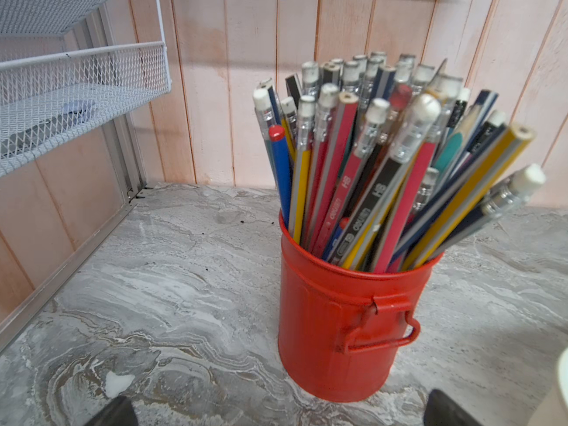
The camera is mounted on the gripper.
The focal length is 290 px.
sideways move needed to align with the red pencil cup?

right: 3.5 centimeters

how far till the fingertips are even with the red pencil cup

5.7 centimeters

